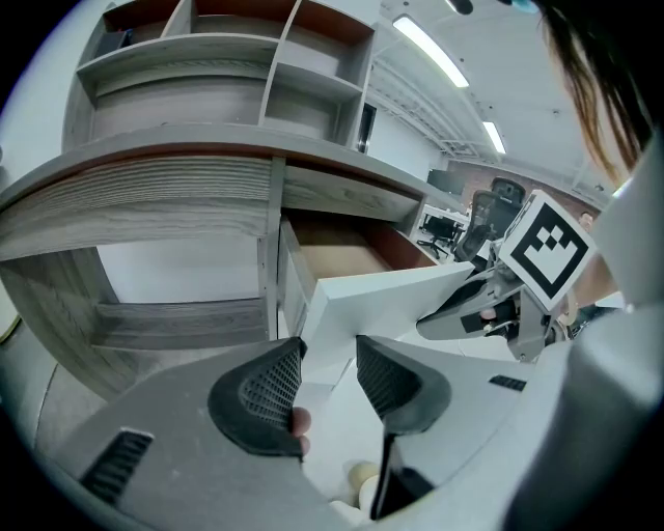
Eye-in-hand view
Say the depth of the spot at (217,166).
roughly 94 millimetres

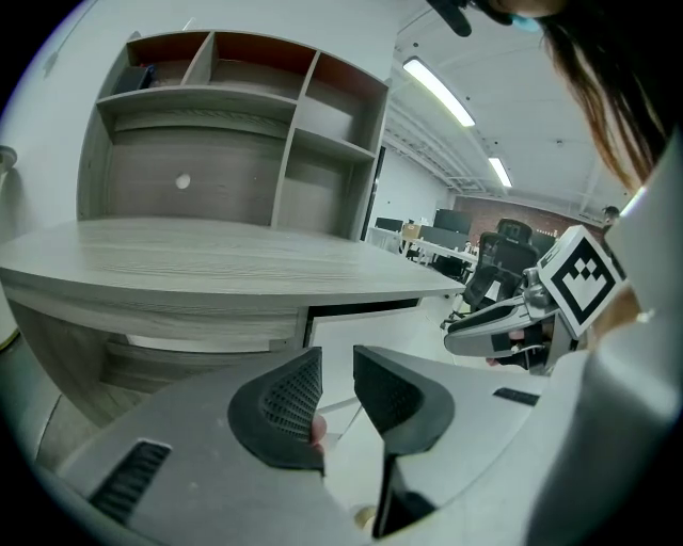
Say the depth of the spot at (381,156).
roughly 3112 millimetres

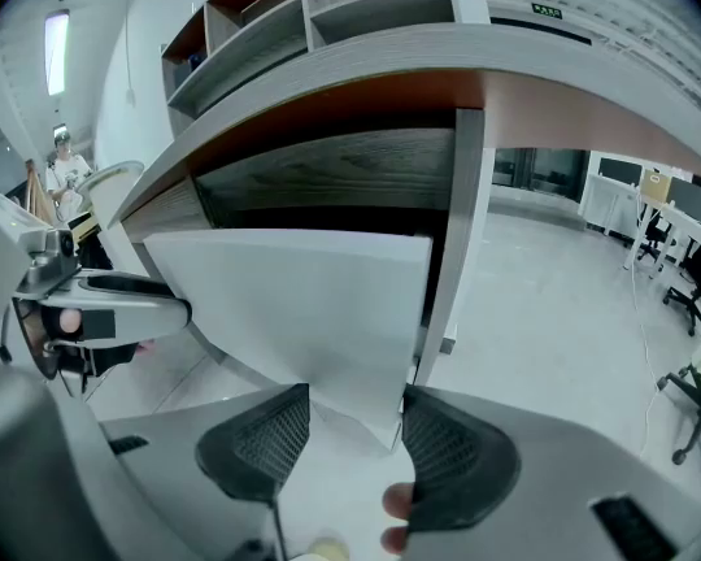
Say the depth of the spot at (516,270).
roughly 1092 millimetres

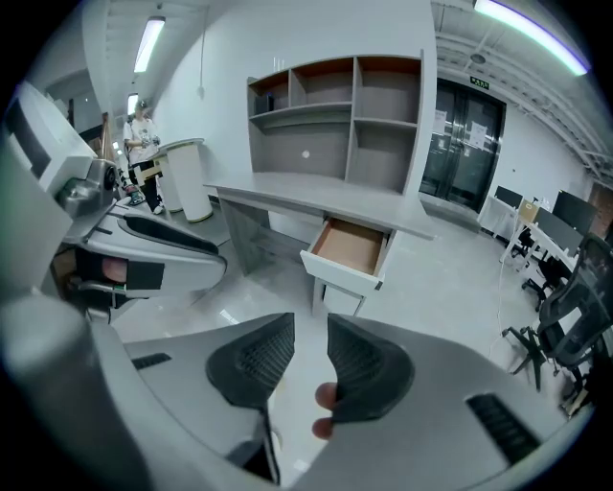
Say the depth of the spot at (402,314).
roughly 816 millimetres

